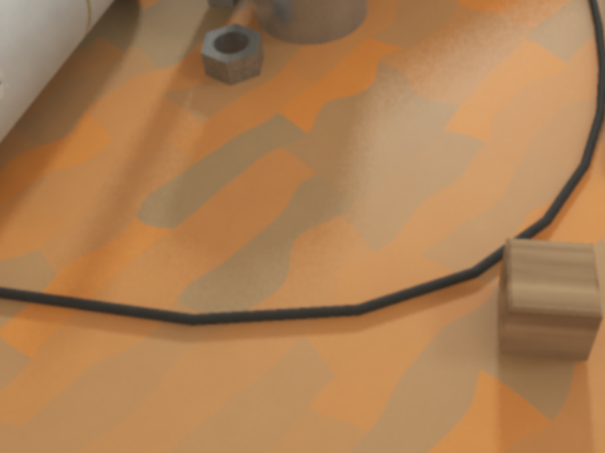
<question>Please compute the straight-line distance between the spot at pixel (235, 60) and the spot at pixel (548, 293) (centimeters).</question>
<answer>approximately 13.5 centimeters</answer>
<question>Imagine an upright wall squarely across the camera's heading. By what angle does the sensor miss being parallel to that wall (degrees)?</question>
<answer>approximately 51 degrees</answer>
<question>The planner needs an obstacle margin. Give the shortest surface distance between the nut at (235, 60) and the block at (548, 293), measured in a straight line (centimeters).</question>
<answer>approximately 11.5 centimeters</answer>
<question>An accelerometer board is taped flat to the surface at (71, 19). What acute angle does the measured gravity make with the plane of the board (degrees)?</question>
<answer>approximately 6 degrees</answer>
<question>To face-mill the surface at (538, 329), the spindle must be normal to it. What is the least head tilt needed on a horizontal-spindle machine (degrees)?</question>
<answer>approximately 0 degrees</answer>
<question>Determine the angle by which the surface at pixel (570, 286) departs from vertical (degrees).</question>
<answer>approximately 90 degrees</answer>
